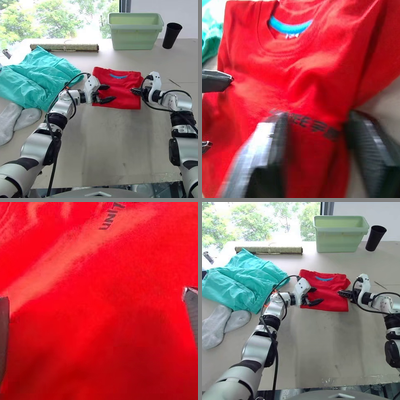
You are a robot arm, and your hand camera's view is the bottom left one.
The direct distance between the fabric at (81, 244) and the surface at (105, 270) works out to 20 mm.
The direct distance between the surface at (53, 223) and the surface at (126, 342) works out to 72 mm.
The direct distance between the surface at (189, 299) and the surface at (126, 290) works out to 25 mm.
